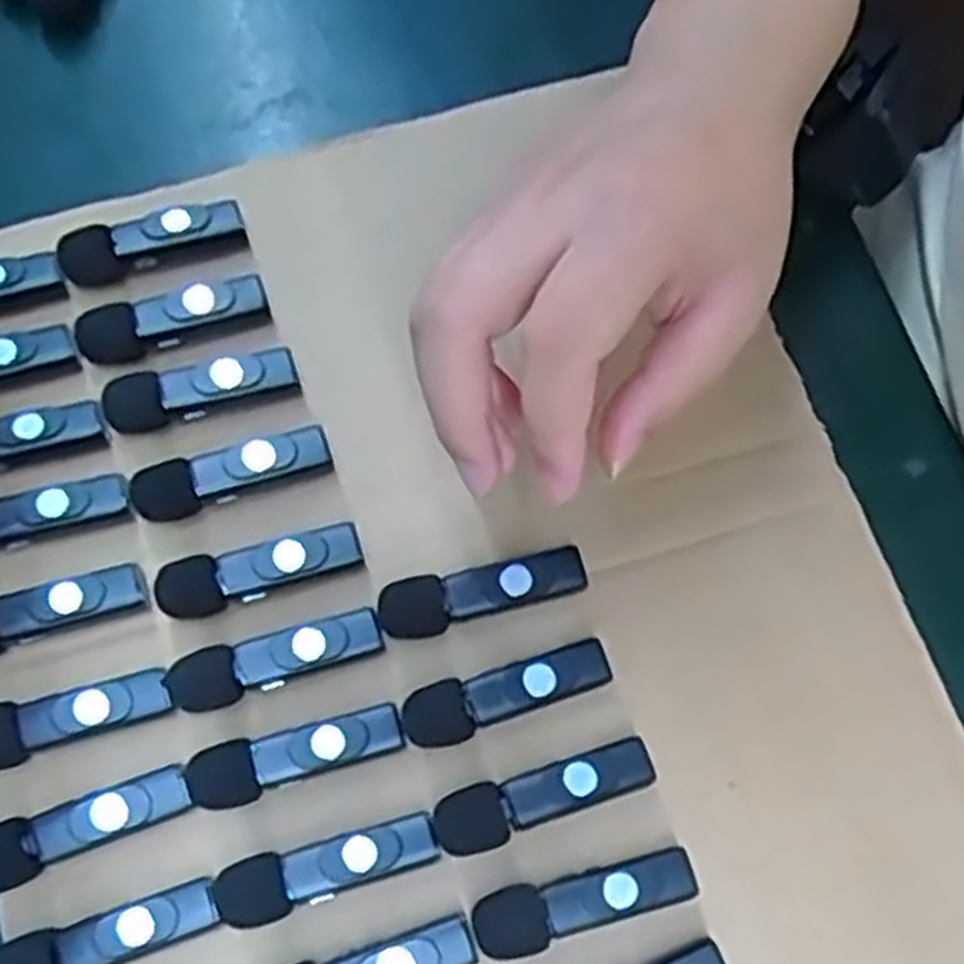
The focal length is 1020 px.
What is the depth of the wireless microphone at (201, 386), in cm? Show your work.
Opposite edges: (102, 413), (293, 360)
Actual size across the line of sight ≈ 6.6 cm
Size in the image = √((293 - 102)² + (413 - 360)²) = 198 px
Distance from the camera = focal length · actual size / size in the image = 1020 · 6.6 / 198 = 34.0 cm
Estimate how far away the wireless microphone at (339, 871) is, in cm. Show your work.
Opposite edges: (214, 905), (433, 832)
Actual size across the line of sight ≈ 6.8 cm
Size in the image = √((433 - 214)² + (905 - 832)²) = 231 px
Distance from the camera = focal length · actual size / size in the image = 1020 · 6.8 / 231 = 30.0 cm
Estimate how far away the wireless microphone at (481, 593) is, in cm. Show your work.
Opposite edges: (377, 619), (583, 566)
Actual size across the line of sight ≈ 6.8 cm
Size in the image = √((583 - 377)² + (619 - 566)²) = 213 px
Distance from the camera = focal length · actual size / size in the image = 1020 · 6.8 / 213 = 32.6 cm
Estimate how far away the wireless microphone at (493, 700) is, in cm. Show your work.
Opposite edges: (401, 729), (607, 659)
Actual size across the line of sight ≈ 6.7 cm
Size in the image = √((607 - 401)² + (729 - 659)²) = 218 px
Distance from the camera = focal length · actual size / size in the image = 1020 · 6.7 / 218 = 31.3 cm
